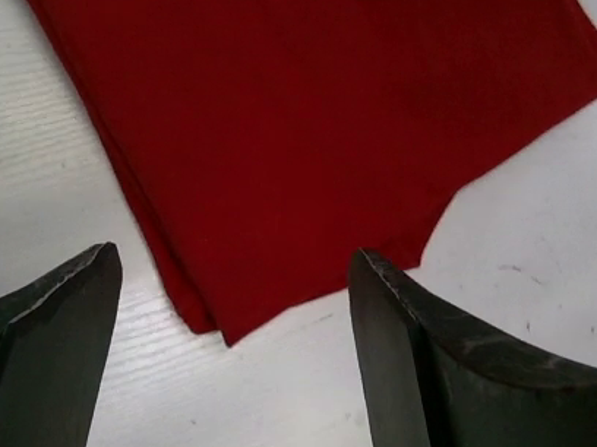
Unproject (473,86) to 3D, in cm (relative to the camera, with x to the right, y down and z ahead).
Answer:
(8.8, -7.0, 29.5)

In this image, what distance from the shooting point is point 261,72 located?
0.249m

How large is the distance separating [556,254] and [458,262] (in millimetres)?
71

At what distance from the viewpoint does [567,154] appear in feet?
1.118

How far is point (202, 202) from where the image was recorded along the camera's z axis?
24.3 centimetres

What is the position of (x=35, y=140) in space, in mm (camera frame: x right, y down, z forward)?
(-104, -33, 218)

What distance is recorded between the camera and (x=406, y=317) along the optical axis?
97 mm

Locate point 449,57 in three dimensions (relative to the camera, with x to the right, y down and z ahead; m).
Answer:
(0.075, -0.083, 0.289)

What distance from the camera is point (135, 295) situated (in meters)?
0.240

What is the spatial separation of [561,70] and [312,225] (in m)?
0.170

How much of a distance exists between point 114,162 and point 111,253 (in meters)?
0.097

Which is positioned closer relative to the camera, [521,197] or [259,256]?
[259,256]

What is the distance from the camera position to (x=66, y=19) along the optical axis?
21.3 centimetres

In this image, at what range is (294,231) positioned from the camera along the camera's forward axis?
26.2 cm

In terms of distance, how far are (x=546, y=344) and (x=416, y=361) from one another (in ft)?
0.942

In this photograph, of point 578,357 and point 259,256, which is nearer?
point 259,256

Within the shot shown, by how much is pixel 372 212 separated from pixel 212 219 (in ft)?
0.256

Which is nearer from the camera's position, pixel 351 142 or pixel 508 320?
pixel 351 142

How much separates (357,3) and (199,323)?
16.3cm

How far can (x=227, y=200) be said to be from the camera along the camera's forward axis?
9.76 inches

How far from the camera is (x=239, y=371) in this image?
0.264 meters
